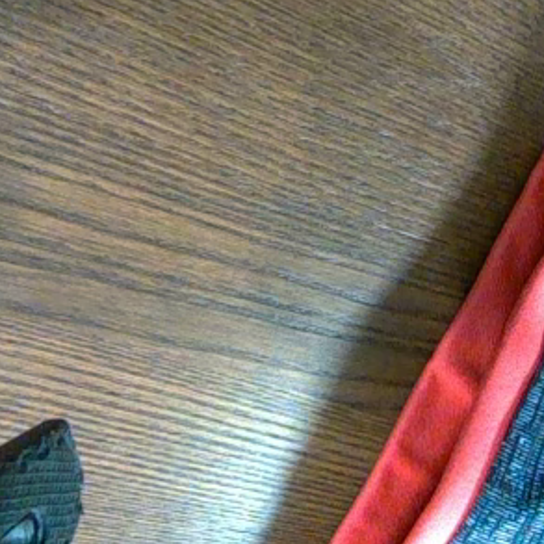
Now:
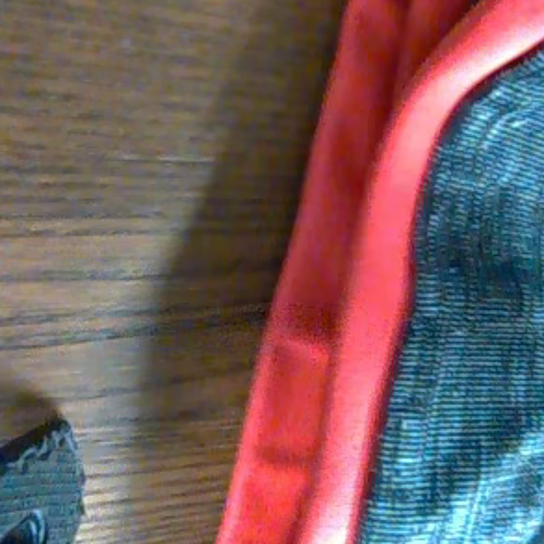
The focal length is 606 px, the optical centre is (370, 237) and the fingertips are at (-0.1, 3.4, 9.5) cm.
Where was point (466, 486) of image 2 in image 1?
out of view
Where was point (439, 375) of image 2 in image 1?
out of view
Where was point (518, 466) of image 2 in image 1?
out of view
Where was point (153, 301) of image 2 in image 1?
[366, 321]
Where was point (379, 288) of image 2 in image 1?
[524, 345]
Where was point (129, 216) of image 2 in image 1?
[371, 262]
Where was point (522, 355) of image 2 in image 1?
out of view
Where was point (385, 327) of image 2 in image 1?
[519, 372]
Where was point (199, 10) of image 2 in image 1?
[448, 151]
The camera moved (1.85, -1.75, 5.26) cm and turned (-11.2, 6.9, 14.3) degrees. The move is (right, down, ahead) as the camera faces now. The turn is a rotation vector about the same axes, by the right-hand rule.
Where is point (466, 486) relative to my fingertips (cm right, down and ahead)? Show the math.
In image 1: out of view, so can't triangulate
Depth by eye: about 9.7 cm
Right of the camera = (x - centre x) * depth / focal length = (466 - 370) * 9.7 / 606 = 1.5 cm
Down from the camera = (y - centre y) * depth / focal length = (486 - 237) * 9.7 / 606 = 4.0 cm
From the fingertips = (right, down, depth) - fingertips = (1.5, 4.0, 9.7) - (-0.1, 3.4, 9.5) = (1.6, 0.6, 0.2) cm
Would closing now pinch that exact spot? yes
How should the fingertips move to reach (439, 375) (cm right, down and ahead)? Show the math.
In image 1: out of view, so can't triangulate
Depth by eye: about 9.4 cm
Right of the camera = (x - centre x) * depth / focal length = (439 - 370) * 9.4 / 606 = 1.1 cm
Down from the camera = (y - centre y) * depth / focal length = (375 - 237) * 9.4 / 606 = 2.1 cm
From the fingertips = (right, down, depth) - fingertips = (1.1, 2.1, 9.4) - (-0.1, 3.4, 9.5) = (1.2, -1.3, -0.1) cm
Would closing now pinch that exact spot? maybe
